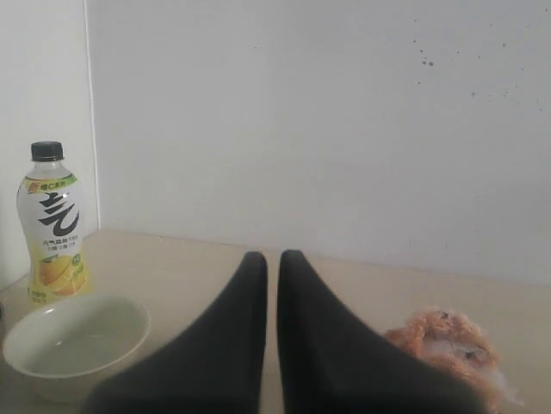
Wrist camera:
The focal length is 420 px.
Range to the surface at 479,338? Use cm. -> 34.8 cm.
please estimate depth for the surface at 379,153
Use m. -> About 0.631 m from the camera.
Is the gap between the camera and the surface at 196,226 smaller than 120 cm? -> Yes.
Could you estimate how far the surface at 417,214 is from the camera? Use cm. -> Around 64.7 cm.
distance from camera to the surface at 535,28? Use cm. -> I'd estimate 54.5 cm.
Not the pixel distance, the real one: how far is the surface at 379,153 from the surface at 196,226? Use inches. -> Approximately 13.0 in.
